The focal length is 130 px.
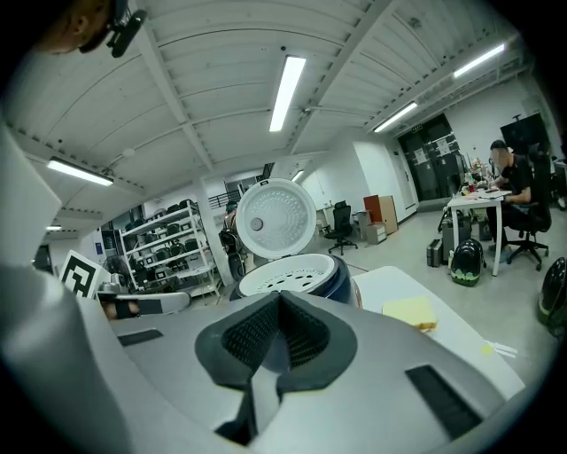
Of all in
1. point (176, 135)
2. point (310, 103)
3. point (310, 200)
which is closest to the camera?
point (310, 200)

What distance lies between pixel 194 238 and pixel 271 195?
9.316ft

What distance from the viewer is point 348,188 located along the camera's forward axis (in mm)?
3312

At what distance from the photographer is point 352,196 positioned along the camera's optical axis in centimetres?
326.9

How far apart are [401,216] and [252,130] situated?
13.864ft

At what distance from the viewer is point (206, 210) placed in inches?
111.92

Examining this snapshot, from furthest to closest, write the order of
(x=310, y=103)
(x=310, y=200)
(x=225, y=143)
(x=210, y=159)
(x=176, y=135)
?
(x=210, y=159)
(x=225, y=143)
(x=310, y=103)
(x=176, y=135)
(x=310, y=200)

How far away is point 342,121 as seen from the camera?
2518 millimetres

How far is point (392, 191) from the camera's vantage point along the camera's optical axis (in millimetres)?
2890

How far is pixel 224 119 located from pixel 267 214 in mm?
2264

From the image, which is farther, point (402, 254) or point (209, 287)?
point (209, 287)

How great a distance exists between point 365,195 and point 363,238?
1.038m

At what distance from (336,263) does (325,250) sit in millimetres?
2979

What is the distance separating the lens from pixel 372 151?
9.290ft

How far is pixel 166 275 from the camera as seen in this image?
225.4 centimetres

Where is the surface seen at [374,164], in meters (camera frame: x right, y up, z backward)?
(2.335, 1.507, -2.800)

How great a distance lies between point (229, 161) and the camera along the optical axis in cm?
299.7

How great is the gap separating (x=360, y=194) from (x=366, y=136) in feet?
5.314

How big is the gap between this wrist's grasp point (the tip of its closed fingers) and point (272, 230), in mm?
343

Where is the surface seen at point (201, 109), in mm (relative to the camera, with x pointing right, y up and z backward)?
(-1113, 1609, -1358)

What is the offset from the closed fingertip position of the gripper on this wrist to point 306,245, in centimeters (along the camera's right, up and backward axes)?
(8.7, -1.3, -31.6)

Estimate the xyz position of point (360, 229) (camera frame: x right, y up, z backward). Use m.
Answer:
(1.817, -0.108, -2.822)

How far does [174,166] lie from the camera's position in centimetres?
232.5

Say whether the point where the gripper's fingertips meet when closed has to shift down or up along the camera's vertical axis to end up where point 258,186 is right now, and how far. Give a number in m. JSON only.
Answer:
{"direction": "up", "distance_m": 0.182}

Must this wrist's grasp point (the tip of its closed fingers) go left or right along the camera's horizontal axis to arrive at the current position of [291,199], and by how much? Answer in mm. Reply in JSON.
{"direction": "right", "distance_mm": 43}

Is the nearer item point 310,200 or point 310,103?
point 310,200

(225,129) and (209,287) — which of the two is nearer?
(225,129)
